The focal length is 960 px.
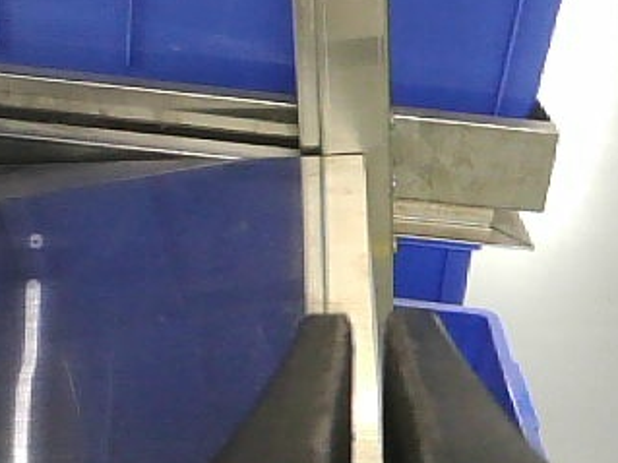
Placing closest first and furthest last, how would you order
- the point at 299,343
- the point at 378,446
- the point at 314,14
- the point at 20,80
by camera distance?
the point at 299,343 → the point at 378,446 → the point at 314,14 → the point at 20,80

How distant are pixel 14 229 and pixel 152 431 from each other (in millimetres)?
223

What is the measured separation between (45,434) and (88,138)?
32.9 centimetres

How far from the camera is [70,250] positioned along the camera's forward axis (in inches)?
21.81

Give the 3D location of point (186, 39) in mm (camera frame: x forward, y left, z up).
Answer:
(735, 94, 148)

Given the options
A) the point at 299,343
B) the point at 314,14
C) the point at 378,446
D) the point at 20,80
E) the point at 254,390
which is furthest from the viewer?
the point at 20,80

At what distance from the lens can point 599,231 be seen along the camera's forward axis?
2.33 meters

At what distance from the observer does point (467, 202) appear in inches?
29.20

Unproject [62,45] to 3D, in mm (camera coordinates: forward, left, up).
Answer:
(741, 188, 143)

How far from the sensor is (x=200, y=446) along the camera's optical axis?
0.39 metres

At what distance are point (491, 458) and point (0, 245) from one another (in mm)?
514

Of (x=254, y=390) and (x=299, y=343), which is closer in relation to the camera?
(x=299, y=343)

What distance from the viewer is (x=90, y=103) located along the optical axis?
2.333 feet

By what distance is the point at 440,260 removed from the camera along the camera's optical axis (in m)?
1.42

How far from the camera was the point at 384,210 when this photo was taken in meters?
0.66

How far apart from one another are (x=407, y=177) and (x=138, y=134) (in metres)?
0.20

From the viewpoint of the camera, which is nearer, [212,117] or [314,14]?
[314,14]

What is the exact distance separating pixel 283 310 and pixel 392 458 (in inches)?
14.89

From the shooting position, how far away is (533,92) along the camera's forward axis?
0.75m

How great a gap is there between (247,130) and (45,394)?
32.4cm

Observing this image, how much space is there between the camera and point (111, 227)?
57.9 centimetres

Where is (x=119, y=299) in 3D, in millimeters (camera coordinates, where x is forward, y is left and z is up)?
(502, 96, -34)

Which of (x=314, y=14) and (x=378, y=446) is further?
(x=314, y=14)
